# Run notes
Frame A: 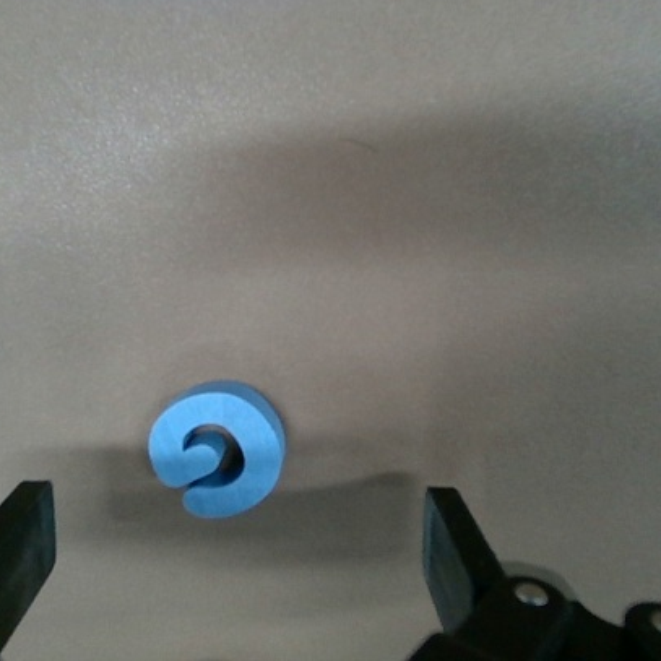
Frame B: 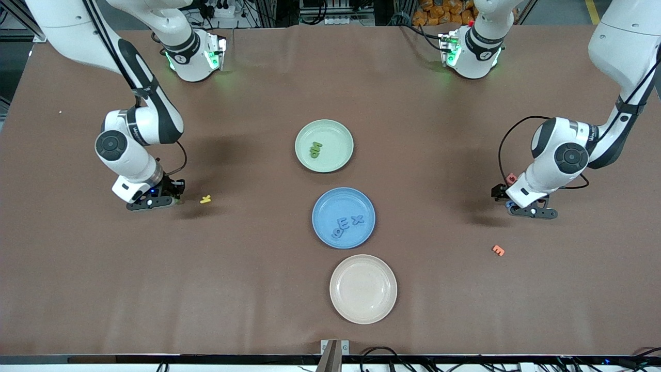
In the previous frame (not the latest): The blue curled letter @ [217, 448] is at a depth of 15.3 cm.
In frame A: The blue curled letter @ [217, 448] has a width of 3.3 cm.
